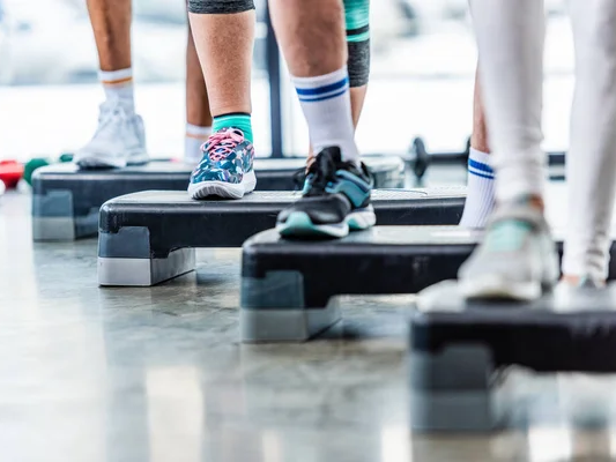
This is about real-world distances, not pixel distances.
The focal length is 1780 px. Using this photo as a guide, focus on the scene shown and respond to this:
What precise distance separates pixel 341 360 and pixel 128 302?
96 centimetres

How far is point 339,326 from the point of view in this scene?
300 centimetres

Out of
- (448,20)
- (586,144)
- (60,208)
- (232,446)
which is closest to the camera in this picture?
(232,446)

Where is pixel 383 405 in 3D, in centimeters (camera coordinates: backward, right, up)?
(-221, 9, -22)

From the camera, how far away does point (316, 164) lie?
116 inches

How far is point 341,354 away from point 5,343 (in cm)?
62

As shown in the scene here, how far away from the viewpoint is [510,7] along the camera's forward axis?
2289mm

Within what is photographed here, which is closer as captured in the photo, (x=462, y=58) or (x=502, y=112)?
(x=502, y=112)

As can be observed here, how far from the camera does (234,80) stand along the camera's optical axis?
3.81 m

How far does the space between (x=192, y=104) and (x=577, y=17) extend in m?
2.74

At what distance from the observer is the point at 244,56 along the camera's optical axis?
12.7 ft

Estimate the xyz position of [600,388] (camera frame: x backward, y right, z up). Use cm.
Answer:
(-232, 38, -21)

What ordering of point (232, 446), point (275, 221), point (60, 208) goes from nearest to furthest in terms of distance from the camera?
1. point (232, 446)
2. point (275, 221)
3. point (60, 208)

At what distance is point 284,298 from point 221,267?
56.0 inches

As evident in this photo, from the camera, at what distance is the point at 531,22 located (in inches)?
90.7

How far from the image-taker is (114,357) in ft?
9.00

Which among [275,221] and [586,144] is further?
[275,221]

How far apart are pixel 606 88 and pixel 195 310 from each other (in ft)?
3.86

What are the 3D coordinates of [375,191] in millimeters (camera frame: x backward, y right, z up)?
(-4003, 151, 90)

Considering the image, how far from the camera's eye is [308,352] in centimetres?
268

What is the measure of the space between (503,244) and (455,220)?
1607 millimetres

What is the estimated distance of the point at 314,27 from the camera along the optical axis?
2.84m

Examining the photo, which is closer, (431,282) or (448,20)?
(431,282)
